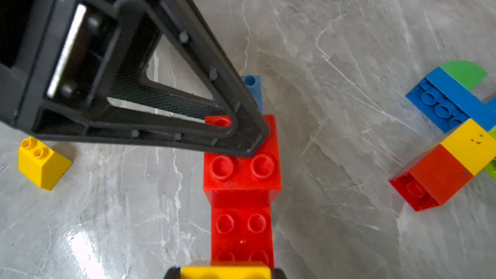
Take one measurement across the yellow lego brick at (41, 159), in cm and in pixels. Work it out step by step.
Physical size ~ 3.4 cm
Edges: (29, 179), (49, 148)
Size in pixels = sqrt((49 - 29)**2 + (179 - 148)**2) = 37 px
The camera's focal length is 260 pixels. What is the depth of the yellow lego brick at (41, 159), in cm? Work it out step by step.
Depth = focal length * physical size / size in pixels = 260 * 3.4 / 37 = 23.9 cm
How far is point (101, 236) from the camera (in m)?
0.227
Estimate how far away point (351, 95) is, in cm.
26.8
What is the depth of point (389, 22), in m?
0.302
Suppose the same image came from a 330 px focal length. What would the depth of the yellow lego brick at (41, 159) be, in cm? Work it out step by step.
Depth = focal length * physical size / size in pixels = 330 * 3.4 / 37 = 30.3 cm
